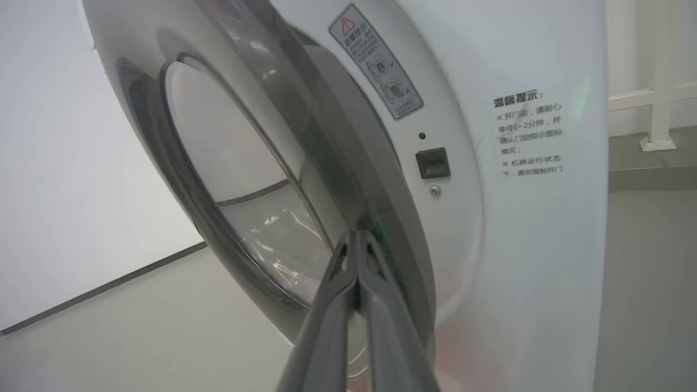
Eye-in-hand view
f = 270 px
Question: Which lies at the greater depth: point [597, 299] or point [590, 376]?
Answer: point [590, 376]

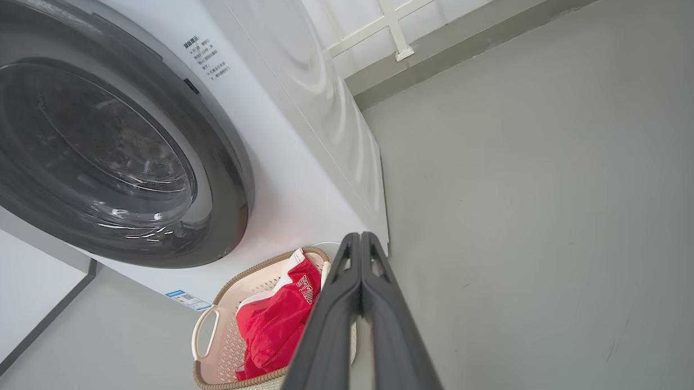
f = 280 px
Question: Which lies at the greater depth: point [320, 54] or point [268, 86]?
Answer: point [320, 54]

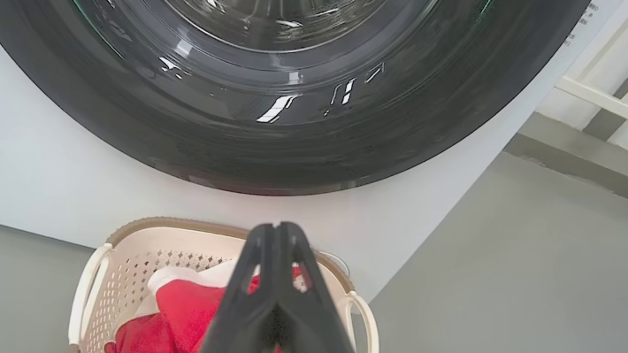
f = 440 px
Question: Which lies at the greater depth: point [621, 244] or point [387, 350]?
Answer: point [621, 244]

